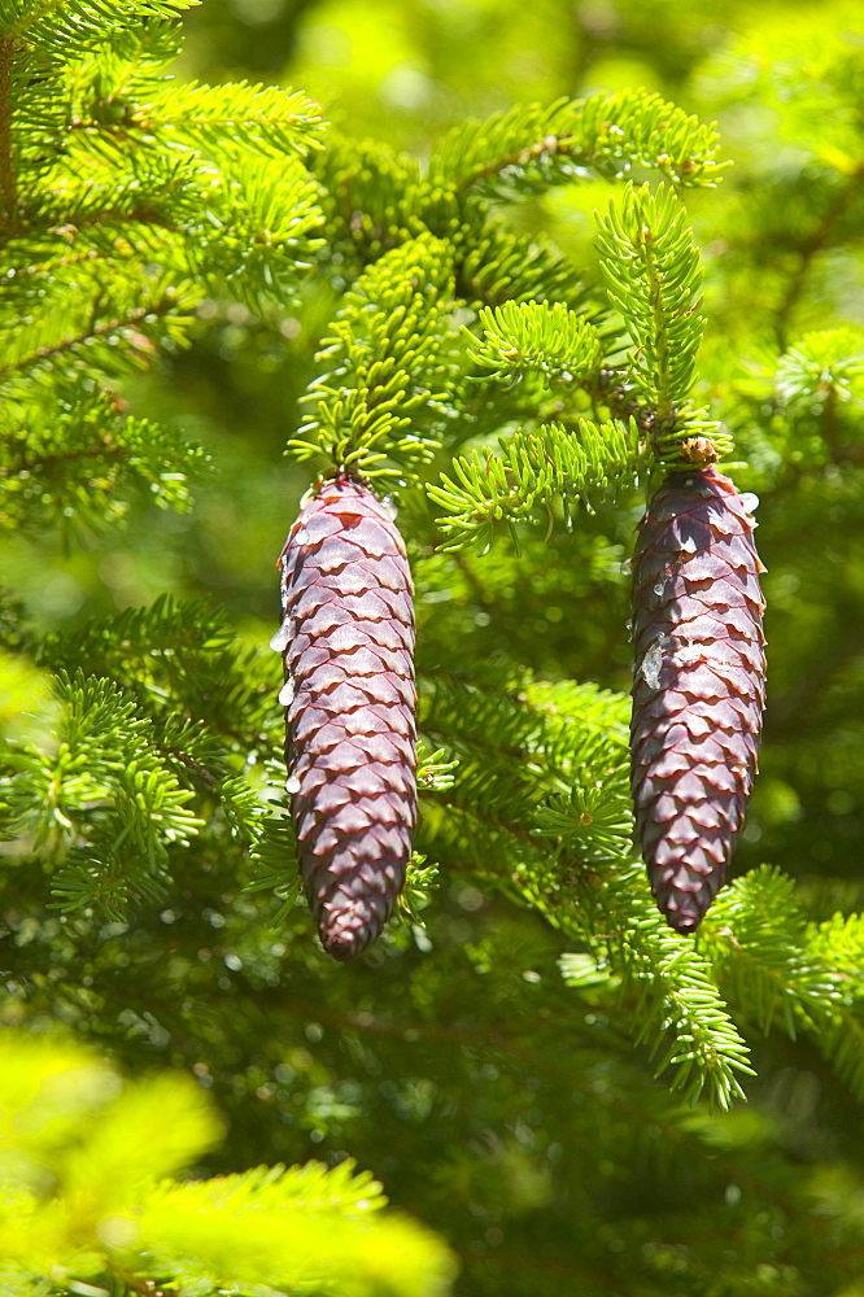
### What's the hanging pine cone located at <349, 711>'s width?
1.2 inches

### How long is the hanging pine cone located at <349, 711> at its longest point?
4.4 inches

